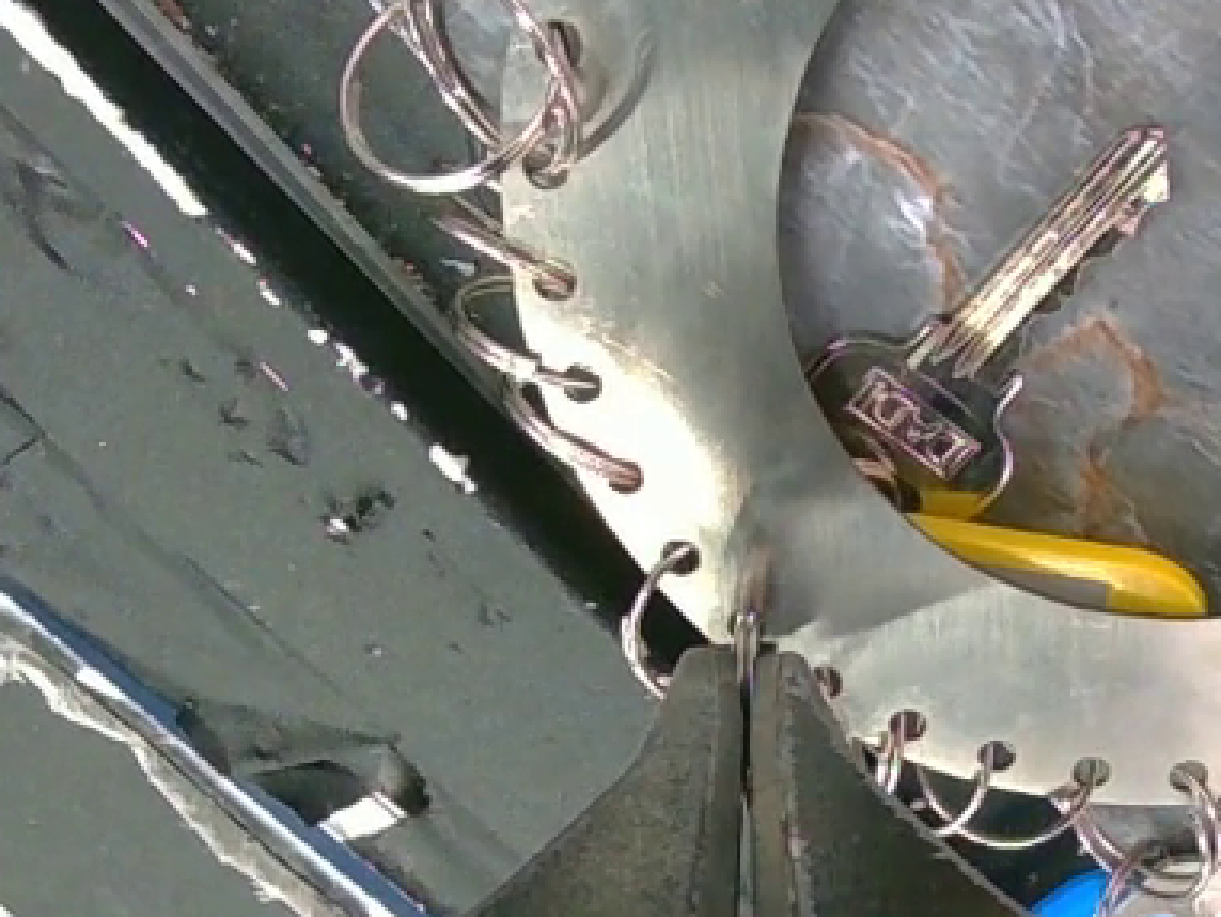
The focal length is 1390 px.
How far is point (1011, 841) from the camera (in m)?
0.18
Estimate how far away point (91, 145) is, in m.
0.14
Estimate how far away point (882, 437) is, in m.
0.15
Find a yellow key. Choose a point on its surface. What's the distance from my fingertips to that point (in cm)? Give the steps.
Where the fingertips would meet: pixel (747, 683), depth ≈ 14.9 cm
Yellow key: pixel (1107, 578), depth ≈ 15.4 cm
Ahead = object depth − fingertip depth = 15.4 − 14.9 = 0.5 cm
Right of the fingertips ≈ 4.0 cm
Down from the fingertips ≈ -1.1 cm
Total distance = √(ahead² + right² + down²) = √(0.5² + 4.0² + (-1.1)²) = 4.2 cm
